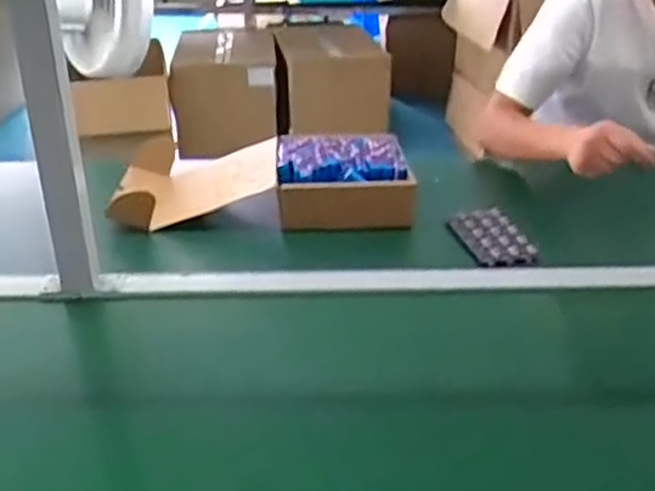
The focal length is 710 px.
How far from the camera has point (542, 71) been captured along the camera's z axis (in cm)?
118.4

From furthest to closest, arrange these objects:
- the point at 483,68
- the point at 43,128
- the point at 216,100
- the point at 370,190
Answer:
the point at 216,100 → the point at 483,68 → the point at 370,190 → the point at 43,128

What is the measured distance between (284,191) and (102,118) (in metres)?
1.733

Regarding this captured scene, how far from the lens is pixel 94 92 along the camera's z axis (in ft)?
8.050

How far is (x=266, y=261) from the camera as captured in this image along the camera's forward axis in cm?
101.1

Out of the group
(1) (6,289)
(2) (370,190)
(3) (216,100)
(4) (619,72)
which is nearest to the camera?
(1) (6,289)

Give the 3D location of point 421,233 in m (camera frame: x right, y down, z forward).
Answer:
(0.134, -0.017, 1.038)

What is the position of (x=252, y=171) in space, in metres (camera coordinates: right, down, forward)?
(-0.115, -0.111, 1.071)

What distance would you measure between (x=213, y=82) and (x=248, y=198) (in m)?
1.899

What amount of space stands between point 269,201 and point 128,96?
1.732 metres

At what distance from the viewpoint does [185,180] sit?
1.139 meters

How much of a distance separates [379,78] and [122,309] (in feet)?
7.134

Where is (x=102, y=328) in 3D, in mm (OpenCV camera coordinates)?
(-278, 102, 871)

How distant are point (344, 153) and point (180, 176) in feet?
0.904

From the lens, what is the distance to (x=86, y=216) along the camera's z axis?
2.681 ft

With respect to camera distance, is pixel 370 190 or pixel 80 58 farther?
pixel 80 58

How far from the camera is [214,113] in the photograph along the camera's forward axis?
2.887 m

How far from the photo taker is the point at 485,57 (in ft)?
8.191

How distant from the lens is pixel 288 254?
101.2 cm

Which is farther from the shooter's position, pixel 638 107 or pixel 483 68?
pixel 483 68

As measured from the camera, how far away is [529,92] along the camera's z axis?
1.211 m

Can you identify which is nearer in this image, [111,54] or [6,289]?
[6,289]

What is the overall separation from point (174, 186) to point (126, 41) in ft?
1.566
